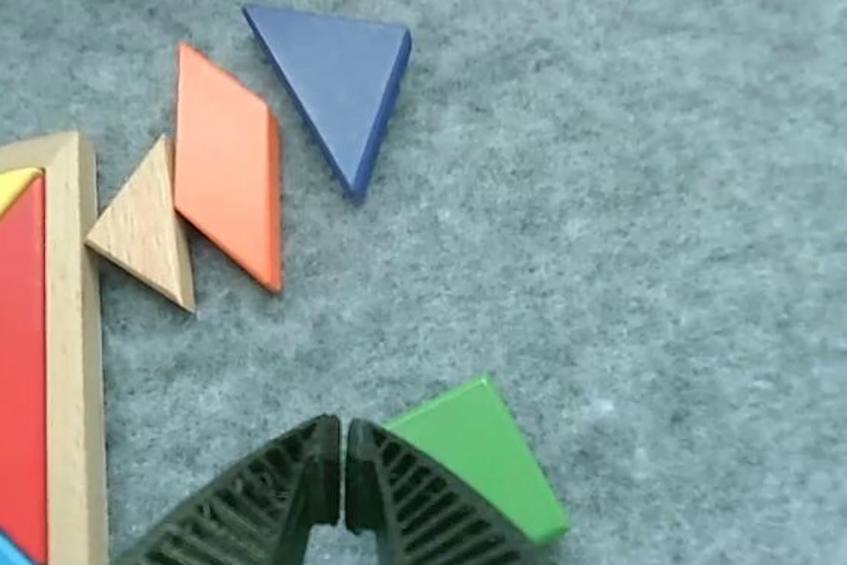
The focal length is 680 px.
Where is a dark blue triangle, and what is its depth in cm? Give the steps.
Position in the image: (337, 75)
Opposite edges: (297, 106), (411, 40)
Size in the image = sqrt((411 - 297)^2 + (106 - 40)^2) = 132 px
Real size: about 3.3 cm
Depth = focal length * real size / size in the image = 680 * 3.3 / 132 = 17.0 cm
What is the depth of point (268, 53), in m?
0.176
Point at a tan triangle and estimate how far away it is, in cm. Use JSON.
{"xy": [149, 232], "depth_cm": 16.6}
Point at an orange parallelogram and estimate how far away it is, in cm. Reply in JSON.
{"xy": [227, 166], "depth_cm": 16.8}
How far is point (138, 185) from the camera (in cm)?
17.0
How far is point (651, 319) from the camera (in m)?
0.150
